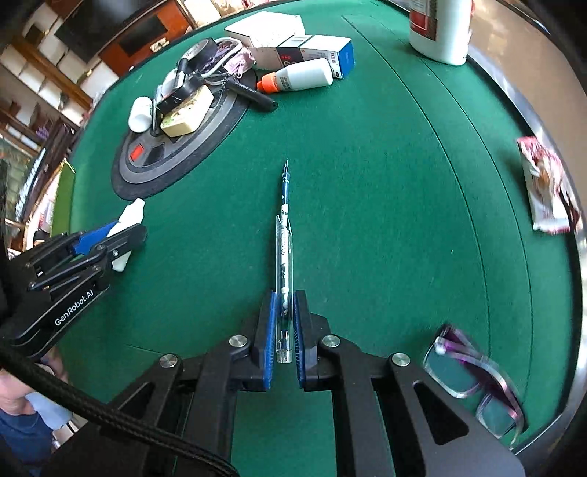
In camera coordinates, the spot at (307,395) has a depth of 5.3 in.
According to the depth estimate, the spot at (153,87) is 13.0 in from the camera.
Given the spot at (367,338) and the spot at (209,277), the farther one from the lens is the spot at (209,277).
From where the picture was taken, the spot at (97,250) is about 4.7 in away.
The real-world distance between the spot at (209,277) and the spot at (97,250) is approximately 3.7 in.
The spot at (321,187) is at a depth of 6.7 in.
